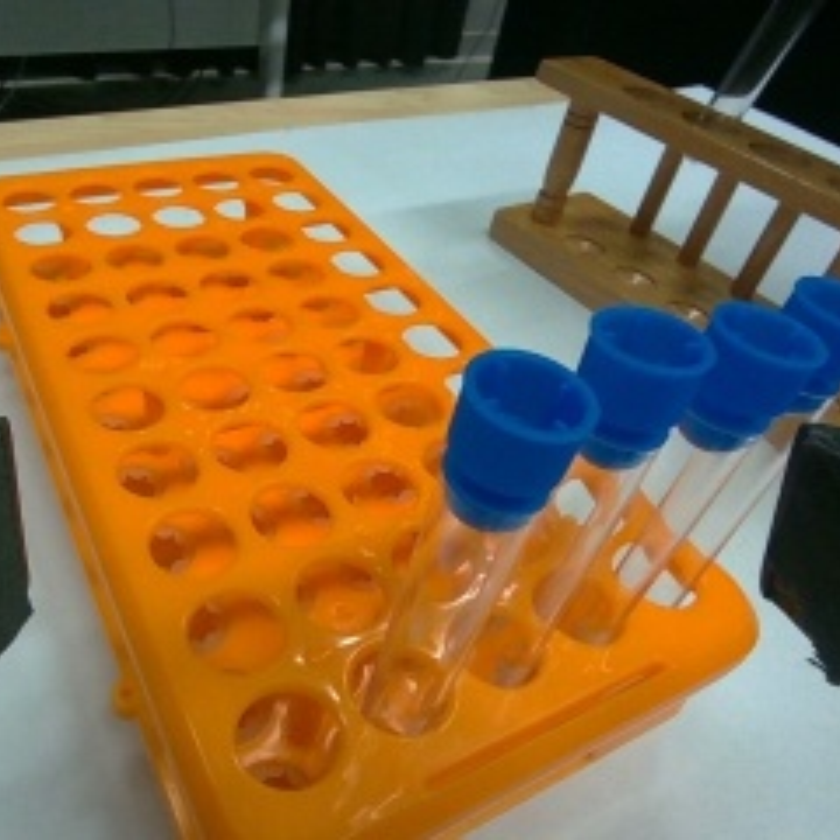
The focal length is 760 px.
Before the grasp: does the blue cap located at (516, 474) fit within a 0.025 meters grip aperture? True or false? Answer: true
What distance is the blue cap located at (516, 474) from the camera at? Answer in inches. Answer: I'd estimate 3 inches.
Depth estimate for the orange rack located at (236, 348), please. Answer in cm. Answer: Close to 21 centimeters.
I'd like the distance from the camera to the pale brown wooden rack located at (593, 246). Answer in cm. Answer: Its depth is about 36 centimeters.
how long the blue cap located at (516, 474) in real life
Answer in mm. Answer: Best guess, 23 millimeters.
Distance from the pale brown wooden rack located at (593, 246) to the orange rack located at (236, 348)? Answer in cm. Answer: Looks like 22 centimeters.
